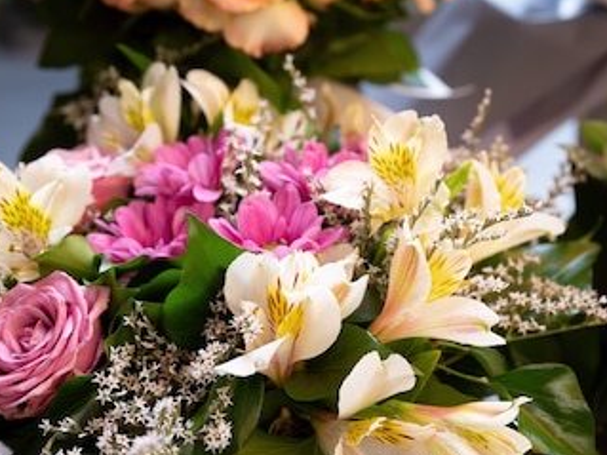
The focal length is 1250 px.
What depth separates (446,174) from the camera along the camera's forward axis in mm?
576

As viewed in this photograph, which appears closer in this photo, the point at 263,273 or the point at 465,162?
the point at 263,273

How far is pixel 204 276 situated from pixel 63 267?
0.22 feet

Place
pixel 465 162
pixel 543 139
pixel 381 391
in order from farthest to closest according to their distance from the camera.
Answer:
1. pixel 543 139
2. pixel 465 162
3. pixel 381 391

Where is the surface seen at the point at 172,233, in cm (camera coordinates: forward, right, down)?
(54, -6, 0)

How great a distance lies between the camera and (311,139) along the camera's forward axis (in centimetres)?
60

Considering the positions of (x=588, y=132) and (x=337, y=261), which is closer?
(x=337, y=261)

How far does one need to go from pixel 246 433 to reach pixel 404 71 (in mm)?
349

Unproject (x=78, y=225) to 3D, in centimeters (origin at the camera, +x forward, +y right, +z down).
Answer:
(56, -10, 0)

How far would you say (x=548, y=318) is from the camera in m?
0.54

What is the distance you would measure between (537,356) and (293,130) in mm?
159

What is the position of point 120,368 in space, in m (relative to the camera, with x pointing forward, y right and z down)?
(0.46, -0.07, 0.05)

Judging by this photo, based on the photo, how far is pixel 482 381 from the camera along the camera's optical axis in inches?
19.2

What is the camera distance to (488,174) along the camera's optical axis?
531 millimetres

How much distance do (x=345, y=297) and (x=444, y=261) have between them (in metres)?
0.04

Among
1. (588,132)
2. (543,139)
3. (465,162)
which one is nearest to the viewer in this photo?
(465,162)

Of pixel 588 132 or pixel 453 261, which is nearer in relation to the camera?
pixel 453 261

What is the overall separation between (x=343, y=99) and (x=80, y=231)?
24 centimetres

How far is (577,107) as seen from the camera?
0.83m

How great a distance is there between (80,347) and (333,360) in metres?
0.10

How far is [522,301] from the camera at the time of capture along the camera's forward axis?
0.51 meters

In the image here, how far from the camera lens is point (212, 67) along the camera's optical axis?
684 millimetres

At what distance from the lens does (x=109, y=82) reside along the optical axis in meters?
0.69
